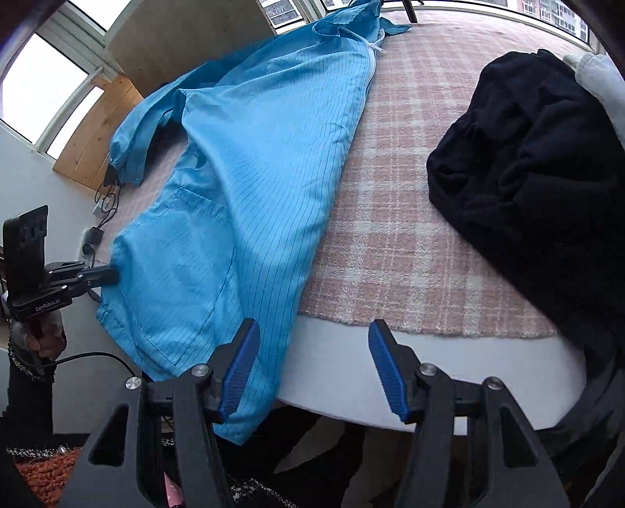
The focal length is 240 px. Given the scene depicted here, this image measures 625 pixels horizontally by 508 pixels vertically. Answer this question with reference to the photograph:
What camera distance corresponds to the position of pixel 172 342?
0.595 feet

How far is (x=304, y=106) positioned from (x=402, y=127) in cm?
11.8

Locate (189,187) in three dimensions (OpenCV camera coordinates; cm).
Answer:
(-14.8, -8.7, 25.0)

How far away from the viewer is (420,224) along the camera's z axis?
0.168 meters

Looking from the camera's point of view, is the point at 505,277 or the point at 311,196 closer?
the point at 505,277

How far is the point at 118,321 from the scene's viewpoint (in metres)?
0.197

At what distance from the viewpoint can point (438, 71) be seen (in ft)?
0.691

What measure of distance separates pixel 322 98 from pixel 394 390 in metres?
0.290

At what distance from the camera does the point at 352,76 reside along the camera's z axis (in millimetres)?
240

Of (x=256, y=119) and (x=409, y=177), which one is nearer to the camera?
(x=409, y=177)

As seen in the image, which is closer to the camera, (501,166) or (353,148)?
(501,166)

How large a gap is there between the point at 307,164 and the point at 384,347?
16.4 cm

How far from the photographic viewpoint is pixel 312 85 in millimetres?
257

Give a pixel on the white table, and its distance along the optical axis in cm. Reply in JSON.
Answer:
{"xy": [352, 375], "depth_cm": 15.7}

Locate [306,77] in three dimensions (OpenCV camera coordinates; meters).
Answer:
(-0.011, -0.256, 0.266)

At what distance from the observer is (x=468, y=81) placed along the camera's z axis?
0.189 metres

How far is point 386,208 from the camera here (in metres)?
0.183

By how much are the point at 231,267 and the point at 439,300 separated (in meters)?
0.170
